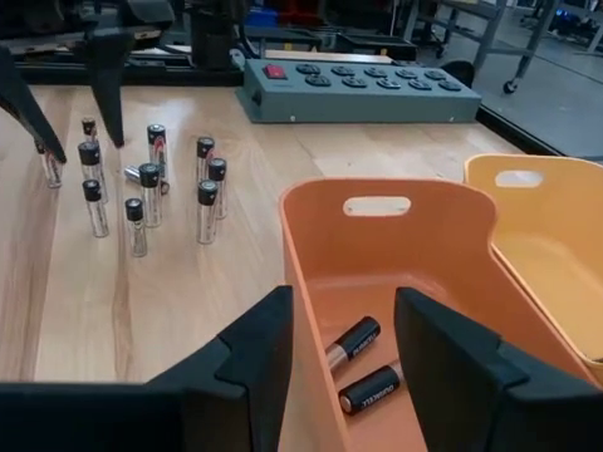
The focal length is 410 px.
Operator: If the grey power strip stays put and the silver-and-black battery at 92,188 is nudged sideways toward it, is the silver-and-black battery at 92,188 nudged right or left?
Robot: right
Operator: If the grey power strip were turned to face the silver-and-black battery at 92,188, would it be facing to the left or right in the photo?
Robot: left
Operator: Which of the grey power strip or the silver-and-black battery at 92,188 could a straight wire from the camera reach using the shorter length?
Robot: the silver-and-black battery
